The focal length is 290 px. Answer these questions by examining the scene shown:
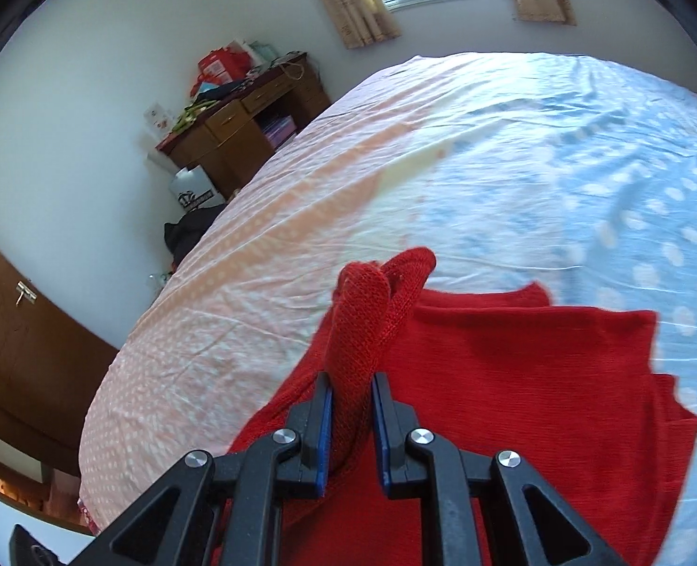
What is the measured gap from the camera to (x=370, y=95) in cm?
69.8

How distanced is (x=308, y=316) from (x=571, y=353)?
23.1cm

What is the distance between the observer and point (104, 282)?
1.329m

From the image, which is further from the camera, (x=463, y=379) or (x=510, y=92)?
(x=510, y=92)

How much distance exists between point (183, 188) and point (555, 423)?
2.052 meters

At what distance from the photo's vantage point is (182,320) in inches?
13.91

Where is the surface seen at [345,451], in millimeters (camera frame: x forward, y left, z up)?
(106, 1, -70)

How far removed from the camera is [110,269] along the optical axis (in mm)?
1361

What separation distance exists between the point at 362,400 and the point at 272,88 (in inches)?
80.66

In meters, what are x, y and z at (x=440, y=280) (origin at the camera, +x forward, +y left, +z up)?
(0.243, -0.080, 0.003)

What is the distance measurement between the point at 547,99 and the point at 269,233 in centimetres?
55.9

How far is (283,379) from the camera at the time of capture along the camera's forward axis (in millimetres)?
246

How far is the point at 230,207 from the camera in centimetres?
54.7

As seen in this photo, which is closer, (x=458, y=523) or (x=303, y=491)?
(x=458, y=523)

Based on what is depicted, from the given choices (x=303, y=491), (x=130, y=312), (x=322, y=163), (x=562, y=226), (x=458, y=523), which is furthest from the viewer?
(x=130, y=312)

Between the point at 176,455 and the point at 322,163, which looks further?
the point at 322,163

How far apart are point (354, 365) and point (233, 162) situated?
1675 millimetres

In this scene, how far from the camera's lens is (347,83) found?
187.2 cm

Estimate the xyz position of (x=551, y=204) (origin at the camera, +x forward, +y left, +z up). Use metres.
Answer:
(0.231, -0.203, 0.083)

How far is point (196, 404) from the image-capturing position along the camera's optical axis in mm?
261

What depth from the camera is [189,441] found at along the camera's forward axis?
236mm

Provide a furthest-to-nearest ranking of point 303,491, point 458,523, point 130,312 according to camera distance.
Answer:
1. point 130,312
2. point 303,491
3. point 458,523

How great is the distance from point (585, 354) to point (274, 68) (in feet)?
7.047
